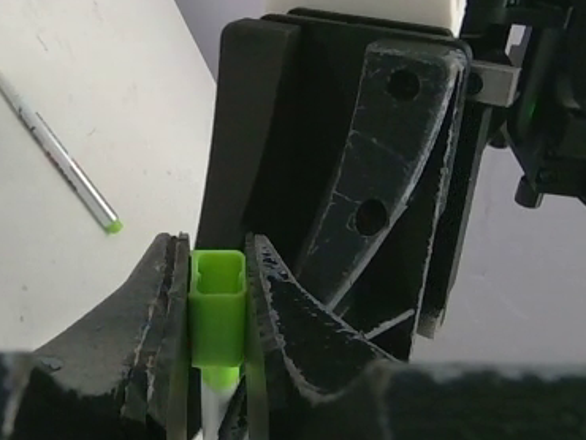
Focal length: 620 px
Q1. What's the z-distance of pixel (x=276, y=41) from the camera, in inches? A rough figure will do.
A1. Roughly 6 inches.

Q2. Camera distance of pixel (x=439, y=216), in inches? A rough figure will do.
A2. Estimated at 7 inches.

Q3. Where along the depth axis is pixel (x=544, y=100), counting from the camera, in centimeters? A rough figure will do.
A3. Depth: 24 centimeters.

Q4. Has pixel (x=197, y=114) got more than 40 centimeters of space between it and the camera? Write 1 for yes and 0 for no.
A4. 1

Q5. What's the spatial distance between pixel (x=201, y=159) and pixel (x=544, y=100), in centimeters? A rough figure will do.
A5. My estimate is 36 centimeters.

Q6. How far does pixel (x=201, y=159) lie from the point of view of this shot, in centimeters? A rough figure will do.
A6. 56 centimeters from the camera.

